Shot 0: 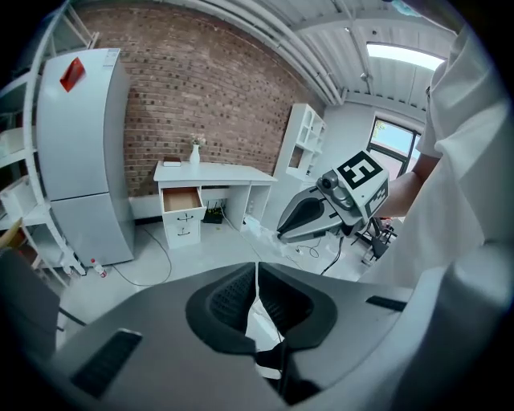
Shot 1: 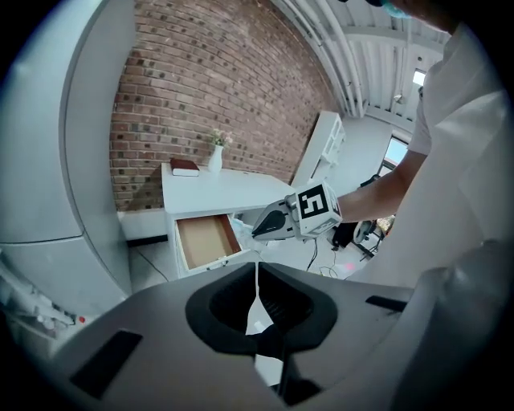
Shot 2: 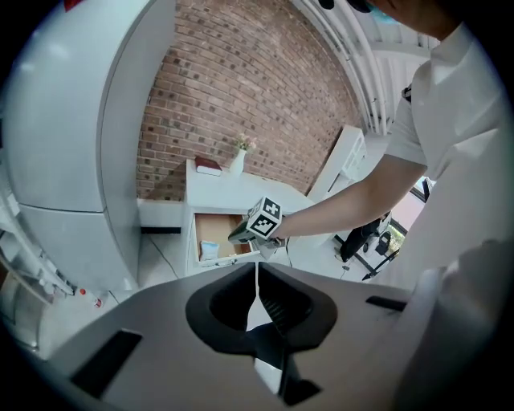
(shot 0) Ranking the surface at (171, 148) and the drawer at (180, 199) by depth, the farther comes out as the surface at (171, 148).
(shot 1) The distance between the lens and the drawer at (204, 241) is 0.71 m.
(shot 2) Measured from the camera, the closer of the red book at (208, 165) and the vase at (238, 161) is the red book.
